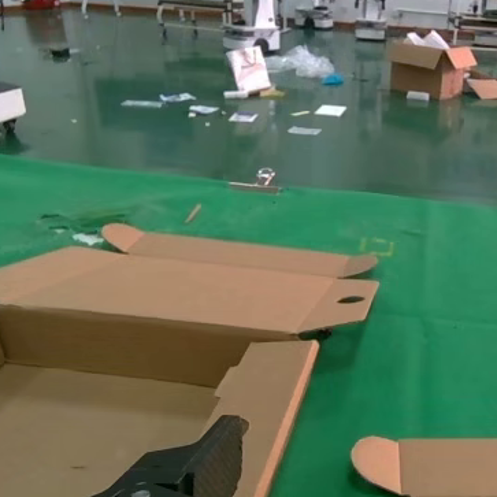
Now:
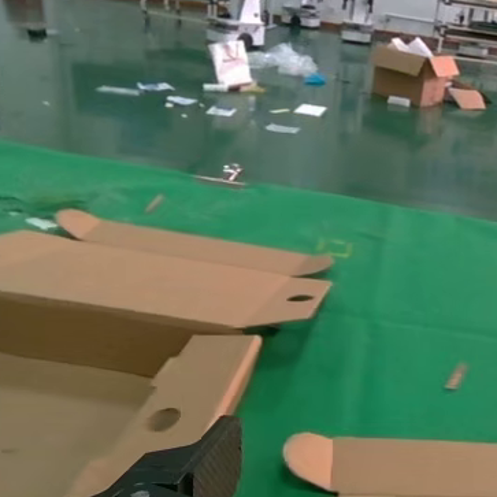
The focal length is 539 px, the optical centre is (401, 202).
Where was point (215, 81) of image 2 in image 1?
[235, 88]
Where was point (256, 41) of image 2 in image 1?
[272, 46]
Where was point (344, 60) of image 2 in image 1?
[360, 59]
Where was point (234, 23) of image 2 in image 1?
[250, 30]
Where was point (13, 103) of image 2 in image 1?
[41, 123]
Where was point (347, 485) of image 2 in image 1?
[417, 488]
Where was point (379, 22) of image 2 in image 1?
[393, 18]
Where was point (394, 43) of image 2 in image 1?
[410, 37]
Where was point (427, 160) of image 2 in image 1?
[451, 153]
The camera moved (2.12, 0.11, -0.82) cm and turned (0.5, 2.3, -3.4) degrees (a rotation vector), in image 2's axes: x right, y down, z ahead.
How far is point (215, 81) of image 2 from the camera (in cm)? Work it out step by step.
Match in image 1: (235, 88)
Lens distortion: small
With the camera's turn undone = (235, 88) rotated by (-0.5, -2.3, 3.4) degrees = (218, 81)
Shift in x = 218 − 215 = 3 px, too small to triangulate
Estimated depth ≈ 407.3 cm
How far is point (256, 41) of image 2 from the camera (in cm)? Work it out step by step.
Match in image 1: (272, 46)
Lens distortion: small
With the camera's turn undone = (272, 46) rotated by (-0.5, -2.3, 3.4) degrees = (259, 41)
Shift in x = 259 − 256 = 3 px, too small to triangulate
Estimated depth ≈ 500.3 cm
